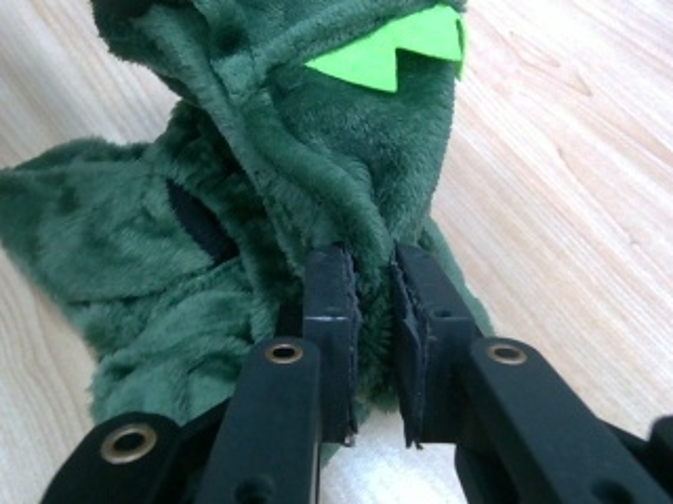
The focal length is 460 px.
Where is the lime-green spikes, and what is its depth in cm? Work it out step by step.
Pixel: (392, 47)
Opposite edges: (316, 70), (463, 37)
Apparent span = √((463 - 316)² + (70 - 37)²) = 151 px
True span ≈ 3.2 cm
Depth = focal length × true span / apparent span = 460 × 3.2 / 151 = 9.7 cm
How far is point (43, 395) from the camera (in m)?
0.153
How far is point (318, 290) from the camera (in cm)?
8.0
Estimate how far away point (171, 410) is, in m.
0.107
